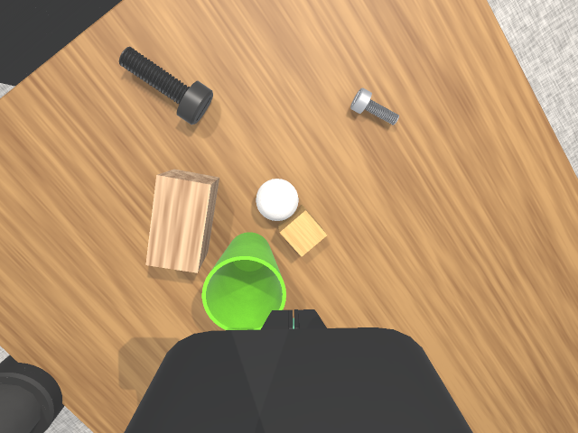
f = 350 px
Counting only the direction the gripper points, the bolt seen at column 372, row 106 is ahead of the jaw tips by 0.220 m.
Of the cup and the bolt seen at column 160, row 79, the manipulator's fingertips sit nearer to the cup.
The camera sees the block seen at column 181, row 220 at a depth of 0.314 m.
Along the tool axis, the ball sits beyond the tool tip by 0.184 m.
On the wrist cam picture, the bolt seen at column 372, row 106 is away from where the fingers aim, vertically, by 0.105 m up.
